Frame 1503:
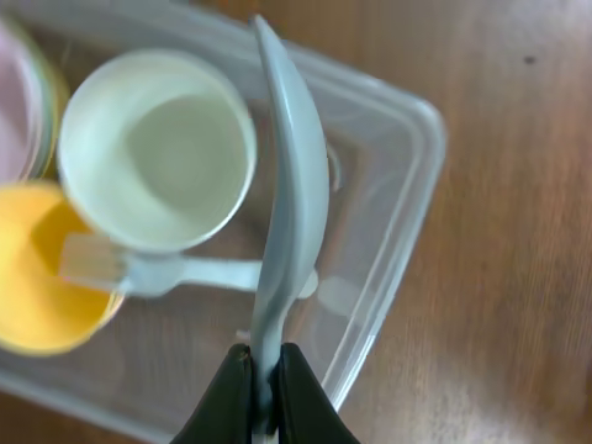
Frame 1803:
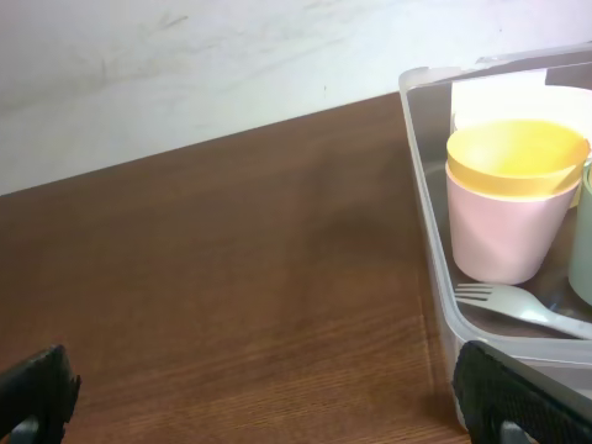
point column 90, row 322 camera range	14 in
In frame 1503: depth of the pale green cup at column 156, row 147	7 in
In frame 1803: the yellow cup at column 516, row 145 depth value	11 in
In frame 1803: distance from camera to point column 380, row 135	20 in
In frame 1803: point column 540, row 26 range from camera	23 in
